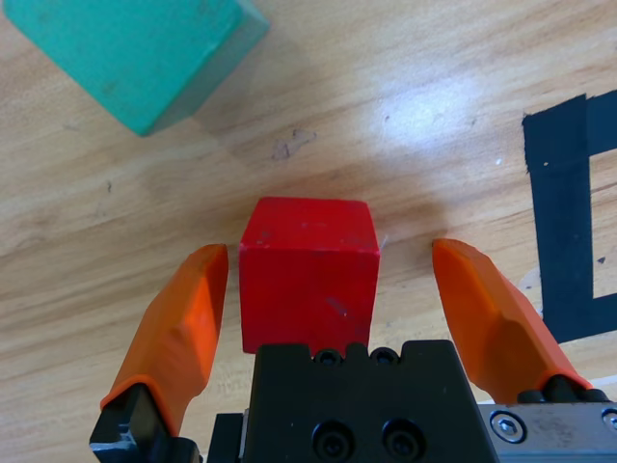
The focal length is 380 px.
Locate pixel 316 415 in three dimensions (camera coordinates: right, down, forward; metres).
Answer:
(0.002, 0.031, 0.066)

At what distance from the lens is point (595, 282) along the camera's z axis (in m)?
0.152

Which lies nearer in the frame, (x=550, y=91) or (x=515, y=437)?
(x=515, y=437)

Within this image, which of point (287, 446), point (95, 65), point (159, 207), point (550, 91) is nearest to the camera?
point (287, 446)

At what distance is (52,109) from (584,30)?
17.5 cm

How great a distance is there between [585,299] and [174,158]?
0.173 m

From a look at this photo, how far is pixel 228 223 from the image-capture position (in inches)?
5.79

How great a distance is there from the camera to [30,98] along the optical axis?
5.10 inches

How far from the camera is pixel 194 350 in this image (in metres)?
0.102

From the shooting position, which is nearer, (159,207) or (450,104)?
(450,104)

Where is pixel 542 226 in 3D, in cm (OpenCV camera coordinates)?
(8.9, -0.3, 14.2)

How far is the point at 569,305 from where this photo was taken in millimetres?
157

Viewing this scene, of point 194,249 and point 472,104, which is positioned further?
point 194,249

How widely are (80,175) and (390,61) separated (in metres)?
0.118

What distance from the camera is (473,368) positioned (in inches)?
4.33

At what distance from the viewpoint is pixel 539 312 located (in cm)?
15.9

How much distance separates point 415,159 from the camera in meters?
0.133

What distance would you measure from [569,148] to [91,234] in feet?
0.594

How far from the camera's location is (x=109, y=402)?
7.7 centimetres

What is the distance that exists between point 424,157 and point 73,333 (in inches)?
6.73

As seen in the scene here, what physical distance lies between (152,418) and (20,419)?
0.180 metres

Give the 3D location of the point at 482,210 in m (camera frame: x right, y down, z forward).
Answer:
(0.065, -0.009, 0.141)

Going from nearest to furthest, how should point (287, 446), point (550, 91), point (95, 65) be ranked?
point (287, 446)
point (95, 65)
point (550, 91)
